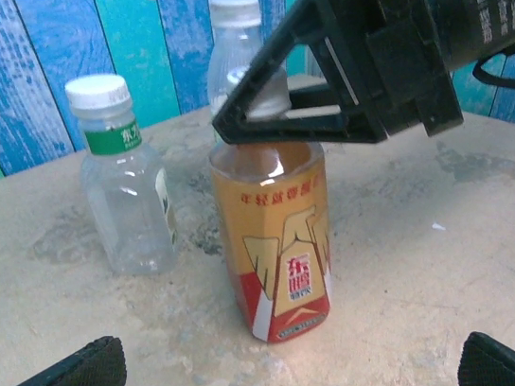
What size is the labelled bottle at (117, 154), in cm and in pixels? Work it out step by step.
Physical size ≈ 16.6 cm
Opposite edges: (101, 74), (143, 274)
Size in the image = √((143 − 101)² + (274 − 74)²) = 204 px
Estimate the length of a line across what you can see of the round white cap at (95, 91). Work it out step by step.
Physical size ≈ 3.8 cm
Opposite edges: (68, 96), (126, 86)
Size in the image = √((126 − 68)² + (96 − 86)²) = 59 px
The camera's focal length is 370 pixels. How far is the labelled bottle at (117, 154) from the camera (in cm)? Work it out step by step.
Distance from the camera = focal length × physical size / size in the image = 370 × 16.6 / 204 = 30.1 cm
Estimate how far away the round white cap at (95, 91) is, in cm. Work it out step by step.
Distance from the camera = focal length × physical size / size in the image = 370 × 3.8 / 59 = 23.8 cm
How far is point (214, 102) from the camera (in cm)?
31.8
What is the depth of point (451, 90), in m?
0.130
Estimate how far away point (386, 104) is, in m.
0.147
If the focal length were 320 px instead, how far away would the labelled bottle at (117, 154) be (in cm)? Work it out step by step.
Distance from the camera = focal length × physical size / size in the image = 320 × 16.6 / 204 = 26.0 cm
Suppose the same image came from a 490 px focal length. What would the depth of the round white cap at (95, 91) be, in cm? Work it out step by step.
Distance from the camera = focal length × physical size / size in the image = 490 × 3.8 / 59 = 31.6 cm
